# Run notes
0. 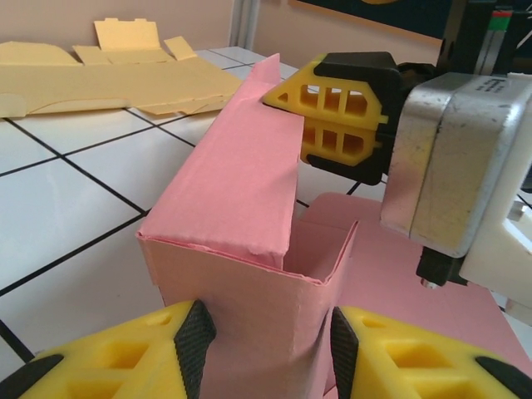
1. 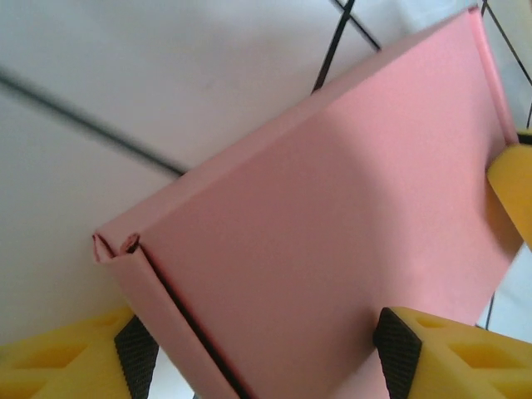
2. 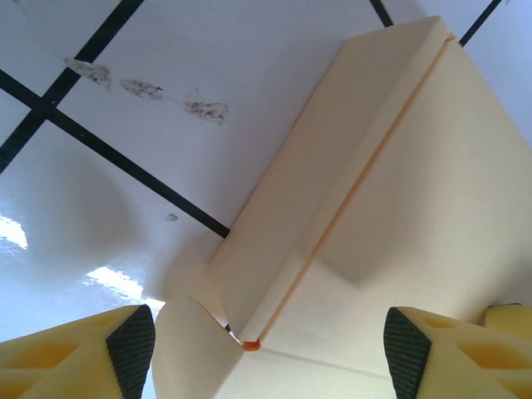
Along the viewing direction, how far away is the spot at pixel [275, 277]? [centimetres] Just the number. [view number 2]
9.1
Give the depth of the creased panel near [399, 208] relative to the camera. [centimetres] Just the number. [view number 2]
9.8
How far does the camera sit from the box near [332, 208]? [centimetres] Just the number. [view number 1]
8.5
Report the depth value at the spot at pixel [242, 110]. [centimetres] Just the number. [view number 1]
11.7
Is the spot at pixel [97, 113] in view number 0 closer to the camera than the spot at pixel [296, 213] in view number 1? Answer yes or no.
No
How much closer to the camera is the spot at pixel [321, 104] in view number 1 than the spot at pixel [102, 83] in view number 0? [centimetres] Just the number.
30.3
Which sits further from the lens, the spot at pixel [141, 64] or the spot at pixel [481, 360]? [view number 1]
spot at pixel [141, 64]
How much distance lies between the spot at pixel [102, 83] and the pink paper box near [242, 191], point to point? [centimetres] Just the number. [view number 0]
37.3
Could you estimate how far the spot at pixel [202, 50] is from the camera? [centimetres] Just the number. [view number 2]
10.0
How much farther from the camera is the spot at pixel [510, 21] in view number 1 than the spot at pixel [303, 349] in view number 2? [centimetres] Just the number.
13.2
